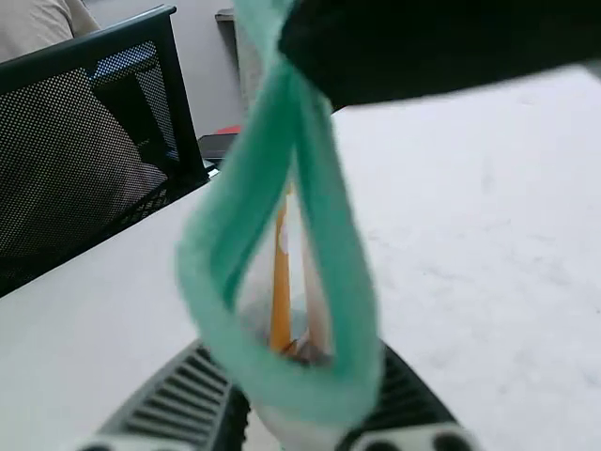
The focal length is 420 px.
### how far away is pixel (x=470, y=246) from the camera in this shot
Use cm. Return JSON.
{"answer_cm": 31.4}

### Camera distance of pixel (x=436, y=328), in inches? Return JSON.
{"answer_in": 10.5}

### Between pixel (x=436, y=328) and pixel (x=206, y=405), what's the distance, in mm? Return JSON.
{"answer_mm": 207}

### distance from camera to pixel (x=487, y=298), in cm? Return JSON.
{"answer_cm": 27.3}

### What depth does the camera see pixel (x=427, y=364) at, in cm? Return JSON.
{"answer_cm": 24.9}

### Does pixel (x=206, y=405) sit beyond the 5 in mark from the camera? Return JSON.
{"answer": false}

